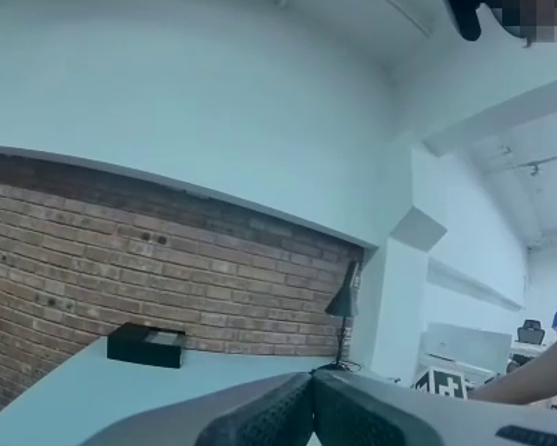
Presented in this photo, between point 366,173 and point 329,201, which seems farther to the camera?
point 366,173

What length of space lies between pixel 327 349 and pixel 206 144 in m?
1.17

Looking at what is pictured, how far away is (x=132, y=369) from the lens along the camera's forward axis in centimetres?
48.0

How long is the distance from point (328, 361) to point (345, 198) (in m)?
0.87

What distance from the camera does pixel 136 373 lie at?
463 mm

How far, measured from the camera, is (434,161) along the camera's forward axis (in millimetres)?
1138

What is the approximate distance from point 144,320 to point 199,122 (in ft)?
2.81

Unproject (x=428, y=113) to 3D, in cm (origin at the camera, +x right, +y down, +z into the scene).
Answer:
(94.0, -77.9, 112.8)

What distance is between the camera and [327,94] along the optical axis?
3.943 feet

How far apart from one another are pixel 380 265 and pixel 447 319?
4.137ft

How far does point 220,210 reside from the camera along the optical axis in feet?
3.17

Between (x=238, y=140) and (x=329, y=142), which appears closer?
(x=238, y=140)

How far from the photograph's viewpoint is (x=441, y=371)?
20.7 centimetres

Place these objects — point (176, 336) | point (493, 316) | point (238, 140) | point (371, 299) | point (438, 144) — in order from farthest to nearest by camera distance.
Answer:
point (493, 316) → point (438, 144) → point (371, 299) → point (238, 140) → point (176, 336)

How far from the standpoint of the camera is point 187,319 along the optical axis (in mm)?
797

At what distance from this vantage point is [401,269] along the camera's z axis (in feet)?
3.38

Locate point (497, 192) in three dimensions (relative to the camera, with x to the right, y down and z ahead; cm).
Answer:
(331.5, -68.5, 224.2)

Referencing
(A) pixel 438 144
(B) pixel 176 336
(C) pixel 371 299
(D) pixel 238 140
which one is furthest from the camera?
(A) pixel 438 144

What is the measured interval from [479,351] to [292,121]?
5.694ft

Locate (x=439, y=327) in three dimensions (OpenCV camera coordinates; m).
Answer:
(1.139, 0.697, 1.068)

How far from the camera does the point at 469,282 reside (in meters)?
1.54

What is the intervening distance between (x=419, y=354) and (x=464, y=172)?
2020mm
